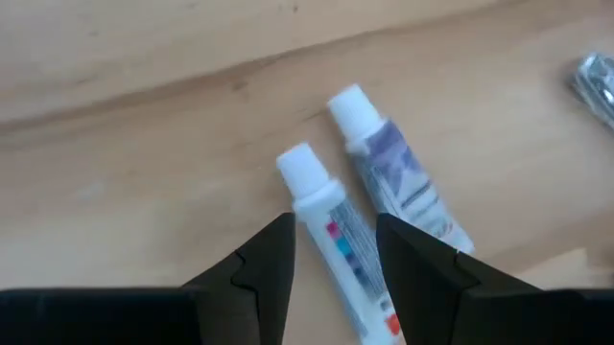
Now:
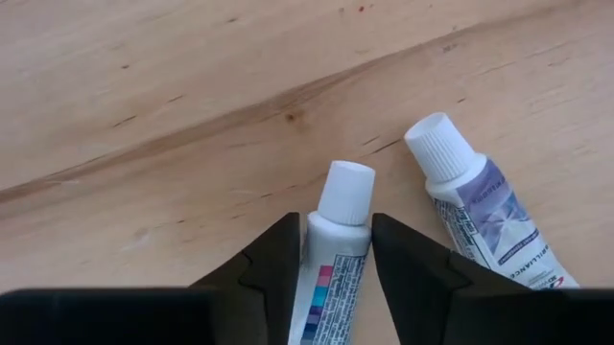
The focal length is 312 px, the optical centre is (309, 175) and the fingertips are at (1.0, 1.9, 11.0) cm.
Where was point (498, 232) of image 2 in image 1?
[399, 180]
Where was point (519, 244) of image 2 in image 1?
[417, 193]
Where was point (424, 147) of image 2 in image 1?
[341, 111]
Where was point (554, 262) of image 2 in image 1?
[444, 210]
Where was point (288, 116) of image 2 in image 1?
[234, 86]
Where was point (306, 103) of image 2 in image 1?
[250, 77]
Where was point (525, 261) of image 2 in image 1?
[422, 207]
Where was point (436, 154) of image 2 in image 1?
[350, 117]
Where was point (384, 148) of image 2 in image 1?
[311, 118]
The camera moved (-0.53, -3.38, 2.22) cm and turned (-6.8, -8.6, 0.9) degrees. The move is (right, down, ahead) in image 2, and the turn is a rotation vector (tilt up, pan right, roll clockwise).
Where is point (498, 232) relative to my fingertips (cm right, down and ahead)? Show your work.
Match in image 1: (399, 180)
Lens distortion: small
Corrected for the turn = (399, 180) rotated by (6.8, 8.6, -0.9) degrees = (453, 140)
Parallax in y = 140 − 232 = -92 px
Pixels from centre = 140 − 175 = -35 px
Depth = (focal length × move down − pixels from centre × move ahead) / parallax = (312 × (-3.38) − (-35) × 2.22) / (-92) = (-1054.56 − (-77.7)) / (-92) = -976.86 / (-92) = 10.6 cm
Right of the camera = (x − centre x) × depth / focal length = (498 − 309) × 10.6 / 312 = 6.4 cm
Down from the camera = (y − centre y) × depth / focal length = (232 − 175) × 10.6 / 312 = 1.9 cm
From the fingertips = (right, down, depth) − fingertips = (6.4, 1.9, 10.6) − (1.0, 1.9, 11.0) = (5.4, 0.0, -0.4) cm
Between the fingers? no
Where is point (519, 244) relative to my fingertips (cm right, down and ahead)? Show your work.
Match in image 1: (417, 193)
Lens distortion: small
Corrected for the turn = (417, 193) rotated by (6.8, 8.6, -0.9) degrees = (473, 154)
Parallax in y = 154 − 244 = -90 px
Pixels from centre = 154 − 175 = -21 px
Depth = (focal length × move down − pixels from centre × move ahead) / parallax = (312 × (-3.38) − (-21) × 2.22) / (-90) = (-1054.56 − (-46.62)) / (-90) = -1007.94 / (-90) = 11.2 cm
Right of the camera = (x − centre x) × depth / focal length = (519 − 309) × 11.2 / 312 = 7.5 cm
Down from the camera = (y − centre y) × depth / focal length = (244 − 175) × 11.2 / 312 = 2.5 cm
From the fingertips = (right, down, depth) − fingertips = (7.5, 2.5, 11.2) − (1.0, 1.9, 11.0) = (6.5, 0.6, 0.2) cm
Between the fingers? no
